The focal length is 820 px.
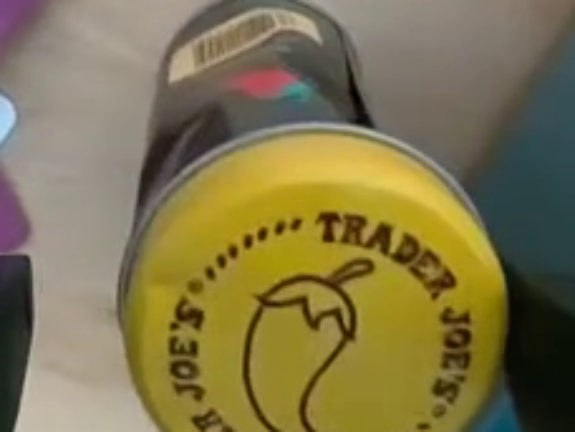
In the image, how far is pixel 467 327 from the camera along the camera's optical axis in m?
0.105

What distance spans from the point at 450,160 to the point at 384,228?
0.120 meters

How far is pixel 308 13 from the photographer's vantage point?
18.3 cm

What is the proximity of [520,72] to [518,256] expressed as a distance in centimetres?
6.0

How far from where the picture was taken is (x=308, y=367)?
0.342 feet

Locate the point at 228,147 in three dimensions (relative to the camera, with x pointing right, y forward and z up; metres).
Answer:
(-0.008, 0.104, 0.009)

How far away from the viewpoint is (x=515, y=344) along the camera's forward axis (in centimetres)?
10.4

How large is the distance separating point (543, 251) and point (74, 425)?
150mm

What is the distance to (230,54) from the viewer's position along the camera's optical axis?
0.488ft

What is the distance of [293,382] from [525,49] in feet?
0.421

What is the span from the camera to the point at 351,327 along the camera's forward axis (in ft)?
0.337

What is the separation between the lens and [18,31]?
0.188 metres

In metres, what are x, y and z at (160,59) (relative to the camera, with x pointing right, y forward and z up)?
(-0.031, 0.195, 0.038)

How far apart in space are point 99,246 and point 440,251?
13.5cm

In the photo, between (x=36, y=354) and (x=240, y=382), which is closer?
(x=240, y=382)

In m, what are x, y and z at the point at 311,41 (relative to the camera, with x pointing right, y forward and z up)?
(0.004, 0.159, 0.034)

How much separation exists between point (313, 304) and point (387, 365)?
13 millimetres

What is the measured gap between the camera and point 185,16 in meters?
0.191

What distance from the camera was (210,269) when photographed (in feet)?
0.323
